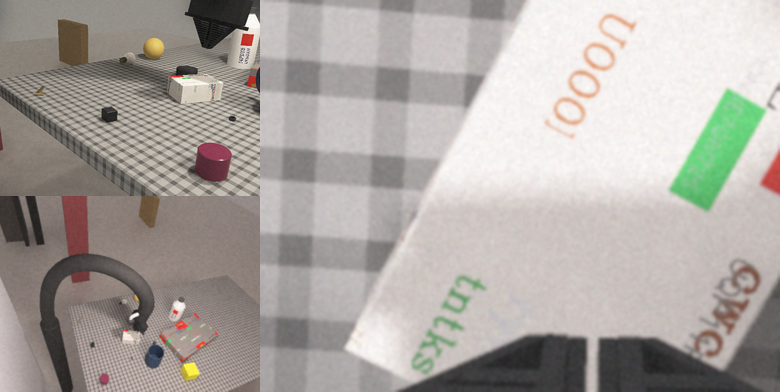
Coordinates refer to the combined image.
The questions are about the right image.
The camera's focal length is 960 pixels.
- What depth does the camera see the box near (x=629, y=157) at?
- Approx. 14.8 centimeters
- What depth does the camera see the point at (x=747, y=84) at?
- Approx. 14.6 centimeters
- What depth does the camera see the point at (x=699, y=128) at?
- Approx. 14.7 centimeters
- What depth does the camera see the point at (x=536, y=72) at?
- Approx. 14.5 centimeters
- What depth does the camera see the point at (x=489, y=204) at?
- Approx. 14.9 centimeters
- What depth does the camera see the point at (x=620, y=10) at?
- Approx. 14.3 centimeters
